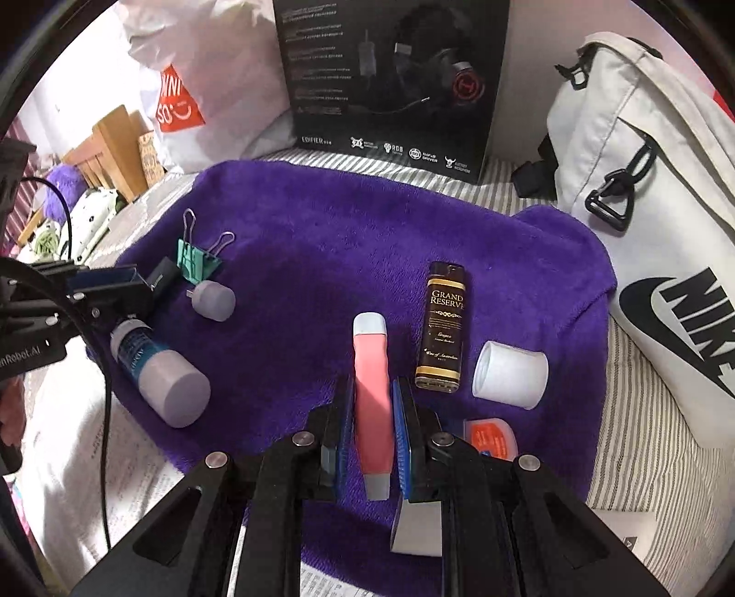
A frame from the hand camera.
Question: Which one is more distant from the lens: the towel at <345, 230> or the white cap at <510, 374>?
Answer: towel

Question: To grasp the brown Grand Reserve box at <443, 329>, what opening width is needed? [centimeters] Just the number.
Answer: 2.3

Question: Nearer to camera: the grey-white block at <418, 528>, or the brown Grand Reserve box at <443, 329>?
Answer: grey-white block

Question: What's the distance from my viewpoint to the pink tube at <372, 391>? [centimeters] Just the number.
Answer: 11.5

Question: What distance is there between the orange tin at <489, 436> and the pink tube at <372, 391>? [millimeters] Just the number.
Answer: 57

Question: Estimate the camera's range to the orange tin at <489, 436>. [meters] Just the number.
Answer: 0.109

